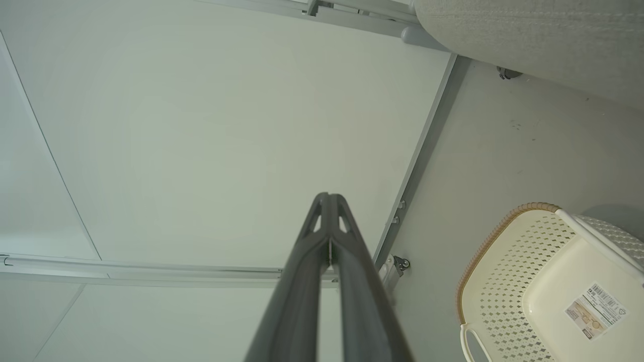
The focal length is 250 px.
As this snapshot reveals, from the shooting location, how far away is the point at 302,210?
94.3cm

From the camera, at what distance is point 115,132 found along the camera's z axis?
727 mm

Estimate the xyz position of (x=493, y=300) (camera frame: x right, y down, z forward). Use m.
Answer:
(0.341, 0.238, 0.477)

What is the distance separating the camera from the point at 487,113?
0.640 metres

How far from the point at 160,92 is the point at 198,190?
13.14 inches

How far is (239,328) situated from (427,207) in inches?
30.77

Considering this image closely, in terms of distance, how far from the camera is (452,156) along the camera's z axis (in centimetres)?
76.6

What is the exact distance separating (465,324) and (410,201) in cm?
56.6

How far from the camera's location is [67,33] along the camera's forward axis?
0.586 m

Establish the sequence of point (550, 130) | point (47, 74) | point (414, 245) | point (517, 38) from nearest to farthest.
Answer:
point (517, 38), point (550, 130), point (47, 74), point (414, 245)

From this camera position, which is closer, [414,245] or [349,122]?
[349,122]

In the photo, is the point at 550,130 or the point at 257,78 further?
the point at 257,78

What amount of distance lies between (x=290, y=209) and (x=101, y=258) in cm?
82.1

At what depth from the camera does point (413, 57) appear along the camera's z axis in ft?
2.258

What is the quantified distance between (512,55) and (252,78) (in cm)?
60.4

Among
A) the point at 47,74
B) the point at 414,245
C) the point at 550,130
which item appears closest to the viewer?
the point at 550,130

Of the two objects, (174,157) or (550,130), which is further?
(174,157)

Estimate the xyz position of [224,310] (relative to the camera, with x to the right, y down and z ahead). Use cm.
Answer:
(-34.9, 47.5, 88.8)

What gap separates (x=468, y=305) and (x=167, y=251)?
1.058 meters

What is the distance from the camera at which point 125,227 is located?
3.016ft

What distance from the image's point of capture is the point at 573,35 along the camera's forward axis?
0.170 metres

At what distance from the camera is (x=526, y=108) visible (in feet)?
1.744

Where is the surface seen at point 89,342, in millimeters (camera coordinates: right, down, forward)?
(-729, 510, 735)
